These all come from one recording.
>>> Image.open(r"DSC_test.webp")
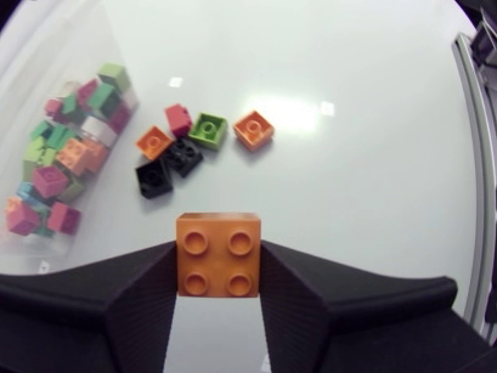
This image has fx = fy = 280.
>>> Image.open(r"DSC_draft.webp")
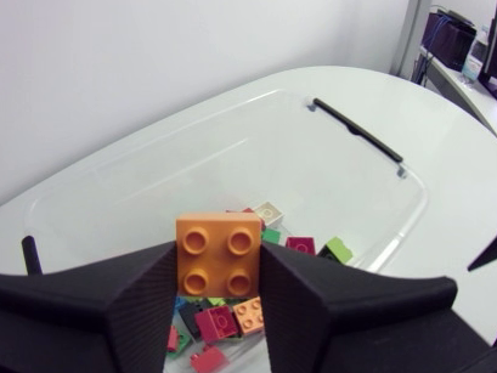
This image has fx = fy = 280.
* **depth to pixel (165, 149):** 22 cm
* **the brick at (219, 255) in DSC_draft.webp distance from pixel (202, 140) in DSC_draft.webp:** 16 cm
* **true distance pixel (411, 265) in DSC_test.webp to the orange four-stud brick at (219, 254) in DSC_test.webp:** 25 cm
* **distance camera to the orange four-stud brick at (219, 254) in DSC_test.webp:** 10 cm
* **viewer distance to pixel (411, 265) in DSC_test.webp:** 25 cm
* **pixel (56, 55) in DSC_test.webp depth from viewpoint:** 16 cm
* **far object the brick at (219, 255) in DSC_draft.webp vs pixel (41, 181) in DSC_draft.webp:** pixel (41, 181) in DSC_draft.webp
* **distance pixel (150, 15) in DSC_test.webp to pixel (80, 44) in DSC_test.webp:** 27 cm
